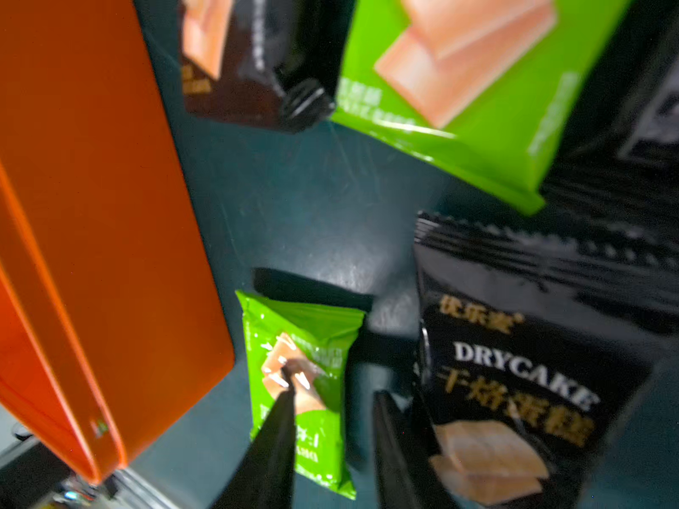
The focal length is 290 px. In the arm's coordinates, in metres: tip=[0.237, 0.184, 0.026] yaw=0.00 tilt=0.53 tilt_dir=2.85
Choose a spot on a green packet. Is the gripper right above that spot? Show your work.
Green packet: at (309, 336)
Going straight down, the gripper lands at: (329, 405)
Gap right in the picture ≈ -0.007 m
Gap up in the picture ≈ 0.024 m
Picture right, in the arm's axes = (cos(yaw), sin(yaw)) = (cos(0.00), sin(0.00)) = (1.000, 0.000)
Picture up, in the arm's axes = (-sin(yaw), cos(yaw)) = (0.000, 1.000)
Move = gap right × picture right + gap up × picture up = -0.007 × (1.000, 0.000) + 0.024 × (0.000, 1.000) = (-0.007, 0.024) m
New position = tip + move = (0.237, 0.184) + (-0.007, 0.024) = (0.230, 0.208) m
Distance to move = √((-0.007)² + 0.024²) = 0.025 m
Lined up (within 0.02 m)? 0.025 ≥ 0.02, so no
